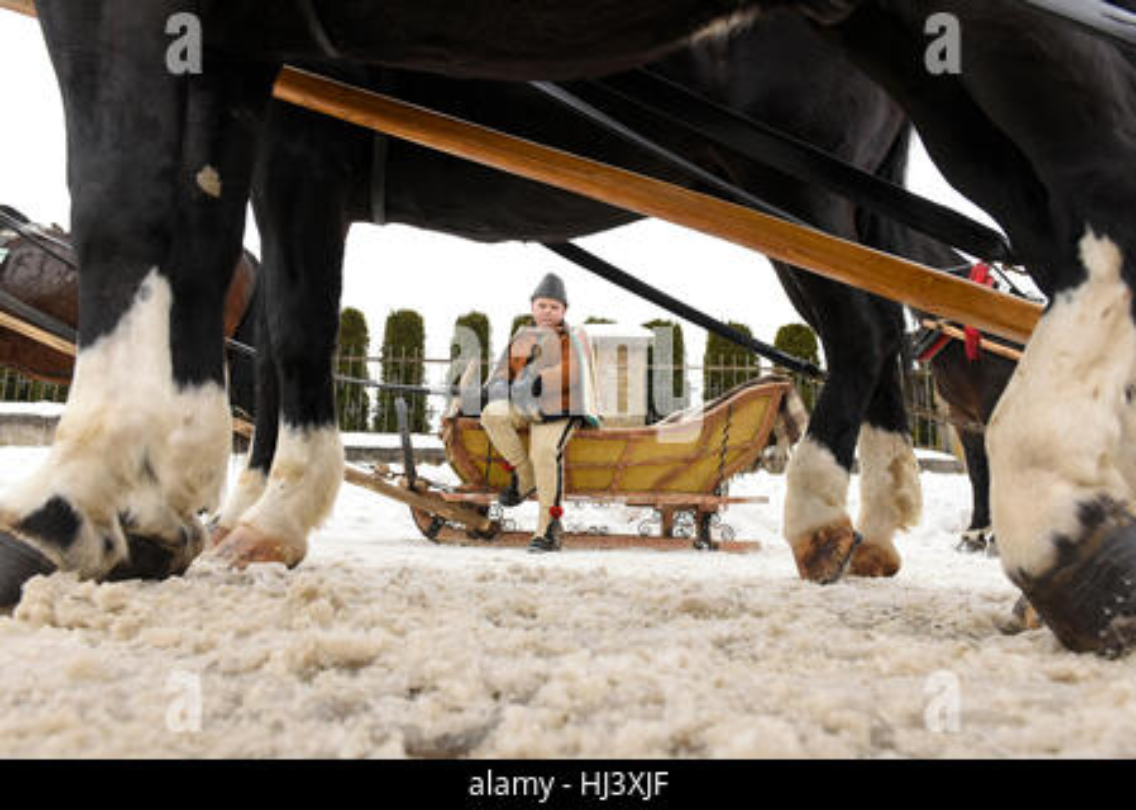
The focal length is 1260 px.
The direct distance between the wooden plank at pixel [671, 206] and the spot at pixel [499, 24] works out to 0.5 metres.
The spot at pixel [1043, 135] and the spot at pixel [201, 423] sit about 1.2 metres from each other.
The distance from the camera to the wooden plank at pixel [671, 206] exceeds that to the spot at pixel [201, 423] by 0.3 metres.
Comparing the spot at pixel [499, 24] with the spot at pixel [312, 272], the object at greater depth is the spot at pixel [312, 272].
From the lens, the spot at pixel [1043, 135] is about 1.7 metres away.
